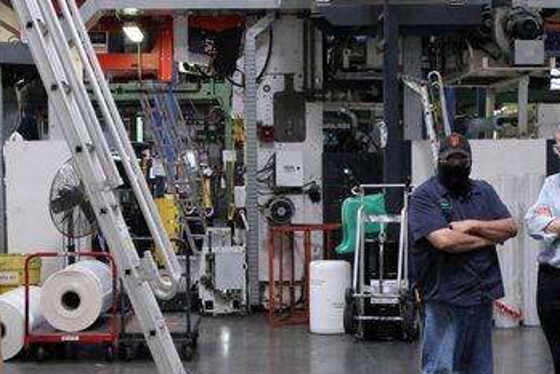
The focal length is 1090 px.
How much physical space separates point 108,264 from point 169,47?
4.05 metres

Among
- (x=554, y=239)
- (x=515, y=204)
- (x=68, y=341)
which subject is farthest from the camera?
(x=515, y=204)

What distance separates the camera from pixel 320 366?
27.0 ft

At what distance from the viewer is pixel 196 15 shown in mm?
12653

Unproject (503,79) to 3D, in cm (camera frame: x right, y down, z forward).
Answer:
(252, -121, 1237)

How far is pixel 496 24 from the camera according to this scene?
10.3m

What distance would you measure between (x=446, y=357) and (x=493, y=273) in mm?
478

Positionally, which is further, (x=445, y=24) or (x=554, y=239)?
(x=445, y=24)

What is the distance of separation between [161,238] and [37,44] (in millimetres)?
910

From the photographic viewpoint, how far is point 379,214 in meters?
9.84

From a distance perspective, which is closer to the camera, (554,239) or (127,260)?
(127,260)

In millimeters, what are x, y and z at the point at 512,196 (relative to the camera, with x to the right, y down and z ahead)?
(2178, 92, 10164)

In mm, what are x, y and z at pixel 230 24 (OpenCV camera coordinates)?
(-563, -1833, 12558)

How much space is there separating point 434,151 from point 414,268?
14.6 feet

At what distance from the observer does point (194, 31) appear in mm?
12678

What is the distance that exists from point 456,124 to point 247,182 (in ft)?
8.65

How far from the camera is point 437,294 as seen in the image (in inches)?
209

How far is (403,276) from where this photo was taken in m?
9.65

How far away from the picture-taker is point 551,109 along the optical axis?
42.8 feet

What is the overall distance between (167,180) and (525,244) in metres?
3.82

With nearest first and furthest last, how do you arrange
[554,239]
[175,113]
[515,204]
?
[554,239] < [515,204] < [175,113]

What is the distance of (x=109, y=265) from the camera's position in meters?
9.65

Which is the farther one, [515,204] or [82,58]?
[515,204]
